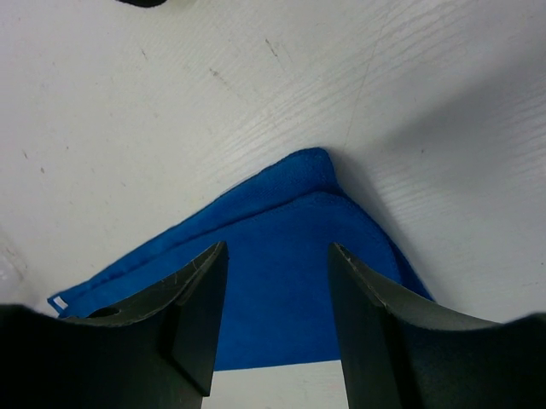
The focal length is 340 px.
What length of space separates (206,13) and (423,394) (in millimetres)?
206

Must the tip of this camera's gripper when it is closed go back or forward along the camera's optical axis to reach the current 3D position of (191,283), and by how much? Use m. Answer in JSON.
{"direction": "back", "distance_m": 0.054}

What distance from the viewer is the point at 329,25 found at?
16.2 centimetres

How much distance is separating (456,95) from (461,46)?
2.0 cm

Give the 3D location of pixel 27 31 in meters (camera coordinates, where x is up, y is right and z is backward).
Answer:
(0.145, -0.204, -0.268)

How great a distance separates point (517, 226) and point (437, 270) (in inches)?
1.91

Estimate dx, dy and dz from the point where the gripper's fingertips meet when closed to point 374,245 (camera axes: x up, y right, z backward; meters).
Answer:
(-0.003, 0.057, -0.049)

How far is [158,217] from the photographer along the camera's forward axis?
299mm

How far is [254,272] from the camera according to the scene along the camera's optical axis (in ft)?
0.873

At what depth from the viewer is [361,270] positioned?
107 millimetres

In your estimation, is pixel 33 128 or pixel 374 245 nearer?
pixel 374 245

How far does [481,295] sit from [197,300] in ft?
0.552

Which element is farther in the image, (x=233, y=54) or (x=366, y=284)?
(x=233, y=54)

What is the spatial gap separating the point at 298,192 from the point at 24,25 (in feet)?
0.865

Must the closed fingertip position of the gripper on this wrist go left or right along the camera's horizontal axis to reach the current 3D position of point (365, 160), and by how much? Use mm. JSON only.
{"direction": "right", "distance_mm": 49}

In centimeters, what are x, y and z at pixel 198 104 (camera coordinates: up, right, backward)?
(7.0, -5.4, -22.1)

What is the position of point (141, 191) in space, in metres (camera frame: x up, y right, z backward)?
(0.016, -0.122, -0.294)

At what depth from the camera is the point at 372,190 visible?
0.191 meters

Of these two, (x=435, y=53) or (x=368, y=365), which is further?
(x=435, y=53)

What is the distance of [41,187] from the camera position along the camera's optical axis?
0.379 metres

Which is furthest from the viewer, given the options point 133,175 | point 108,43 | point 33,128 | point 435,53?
point 33,128

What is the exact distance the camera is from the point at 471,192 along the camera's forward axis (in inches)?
6.57

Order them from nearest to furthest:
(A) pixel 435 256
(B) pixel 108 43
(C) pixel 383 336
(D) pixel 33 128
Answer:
(C) pixel 383 336 < (A) pixel 435 256 < (B) pixel 108 43 < (D) pixel 33 128

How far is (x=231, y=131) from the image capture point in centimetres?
21.9

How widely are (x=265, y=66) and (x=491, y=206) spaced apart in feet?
0.459

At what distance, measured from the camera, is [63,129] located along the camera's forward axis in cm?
30.7

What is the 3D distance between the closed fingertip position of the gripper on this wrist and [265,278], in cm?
12.0
